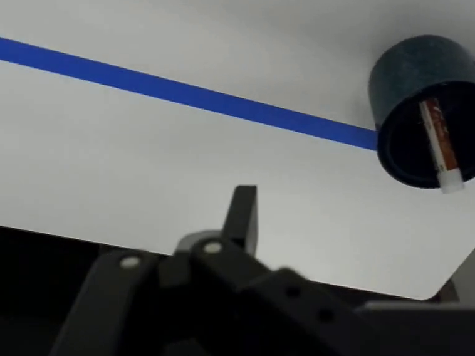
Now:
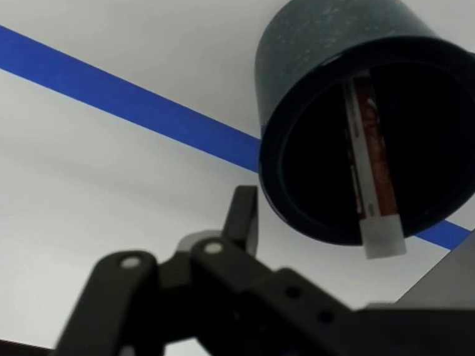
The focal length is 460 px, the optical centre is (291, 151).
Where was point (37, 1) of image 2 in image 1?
[253, 84]
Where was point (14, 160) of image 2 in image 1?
[245, 164]
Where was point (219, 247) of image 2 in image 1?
on the gripper
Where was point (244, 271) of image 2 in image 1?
on the gripper
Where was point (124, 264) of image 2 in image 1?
on the gripper
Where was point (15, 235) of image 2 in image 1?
hidden
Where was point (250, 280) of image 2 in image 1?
on the gripper
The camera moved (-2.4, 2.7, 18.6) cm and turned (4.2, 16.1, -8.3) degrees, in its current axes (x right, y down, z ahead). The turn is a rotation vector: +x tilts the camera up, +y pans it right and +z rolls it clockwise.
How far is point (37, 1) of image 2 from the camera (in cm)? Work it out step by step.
Match in image 1: (253, 84)
Lens distortion: small
Corrected for the turn = (253, 84) rotated by (-4.2, -16.1, 8.3) degrees = (126, 100)
Disparity in y = 100 - 1 = 99 px
Pixels from centre = 100 - 151 = -51 px
Depth = (focal length · move down - pixels from centre · move ahead) / disparity = (460 · 2.7 - (-51) · 18.6) / 99 = (1242 - (-948.6)) / 99 = 2190.6 / 99 = 22.1 cm
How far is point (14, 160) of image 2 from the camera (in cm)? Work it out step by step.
Match in image 1: (245, 164)
Lens distortion: small
Corrected for the turn = (245, 164) rotated by (-4.2, -16.1, 8.3) degrees = (103, 183)
Disparity in x = 103 - 14 = 89 px
Pixels from centre = 103 - 291 = -188 px
Depth = (focal length · move right - pixels from centre · move ahead) / disparity = (460 · (-2.4) - (-188) · 18.6) / 89 = (-1104 - (-3496.8)) / 89 = 2392.8 / 89 = 26.9 cm
